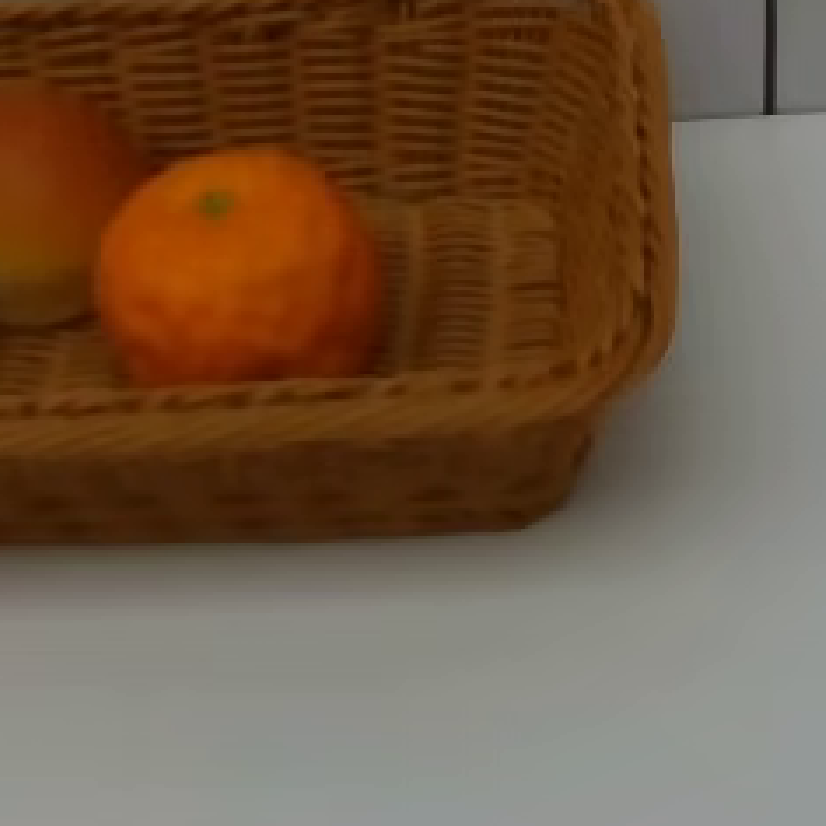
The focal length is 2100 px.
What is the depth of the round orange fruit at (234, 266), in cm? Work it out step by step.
Physical span: about 7.2 cm
Endpoints: (99, 266), (379, 266)
Span in the image = 379 - 99 = 280 px
Distance = focal length * physical span / span in the image = 2100 * 7.2 / 280 = 54.0 cm
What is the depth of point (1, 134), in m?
0.59
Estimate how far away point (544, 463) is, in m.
0.52
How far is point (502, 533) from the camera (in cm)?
55.3
